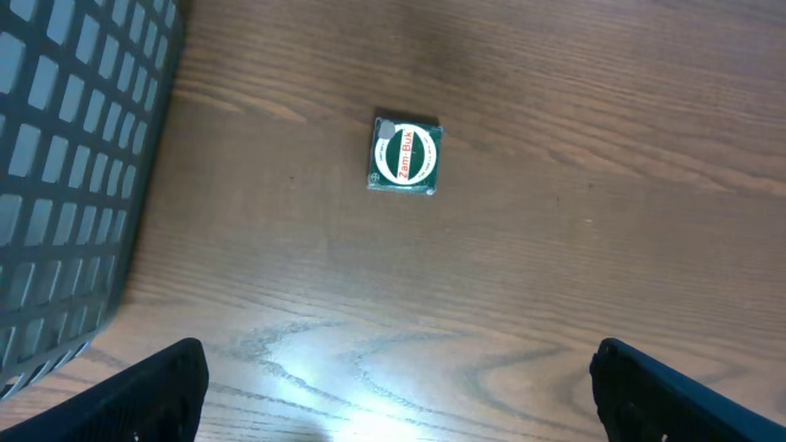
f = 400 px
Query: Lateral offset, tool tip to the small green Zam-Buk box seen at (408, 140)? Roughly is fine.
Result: Right 11 millimetres
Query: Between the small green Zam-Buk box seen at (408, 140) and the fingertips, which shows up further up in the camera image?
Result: The small green Zam-Buk box seen at (408, 140)
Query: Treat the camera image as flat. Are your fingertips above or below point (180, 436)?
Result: Above
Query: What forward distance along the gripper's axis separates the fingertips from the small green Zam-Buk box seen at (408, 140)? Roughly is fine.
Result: About 288 millimetres
